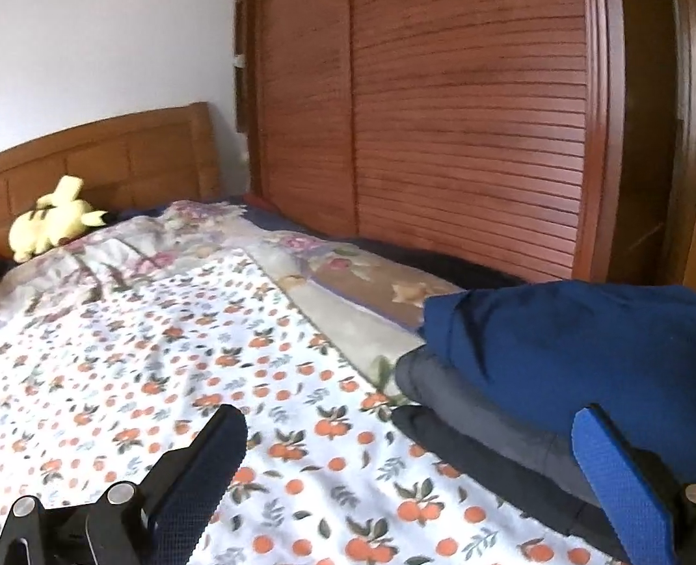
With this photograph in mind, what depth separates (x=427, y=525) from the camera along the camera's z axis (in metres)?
0.32

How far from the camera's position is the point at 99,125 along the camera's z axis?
4.889 feet

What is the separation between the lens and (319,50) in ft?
3.54

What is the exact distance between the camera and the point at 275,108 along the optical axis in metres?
1.42

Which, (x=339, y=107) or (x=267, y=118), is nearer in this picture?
(x=339, y=107)

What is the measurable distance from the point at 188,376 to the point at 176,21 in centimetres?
184.2

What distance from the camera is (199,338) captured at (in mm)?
704

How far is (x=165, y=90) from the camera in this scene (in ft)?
5.47

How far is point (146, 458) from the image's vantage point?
1.418 feet

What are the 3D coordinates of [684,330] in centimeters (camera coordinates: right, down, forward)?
(25.5, 3.6, 22.5)

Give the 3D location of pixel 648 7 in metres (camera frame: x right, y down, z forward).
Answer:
(0.531, -0.537, 0.455)

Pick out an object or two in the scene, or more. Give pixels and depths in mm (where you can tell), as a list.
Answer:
- wooden headboard (88, 164): 1472 mm
- navy blue garment (608, 353): 241 mm
- slatted wardrobe (445, 86): 732 mm
- yellow plush toy (55, 226)

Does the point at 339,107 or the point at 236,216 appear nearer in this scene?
the point at 339,107

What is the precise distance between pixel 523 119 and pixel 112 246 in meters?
1.36

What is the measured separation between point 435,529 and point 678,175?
105.4 centimetres

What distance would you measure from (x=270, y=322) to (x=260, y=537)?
1.373 feet

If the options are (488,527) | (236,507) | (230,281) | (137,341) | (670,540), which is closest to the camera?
(670,540)

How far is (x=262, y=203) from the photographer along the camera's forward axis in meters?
1.60
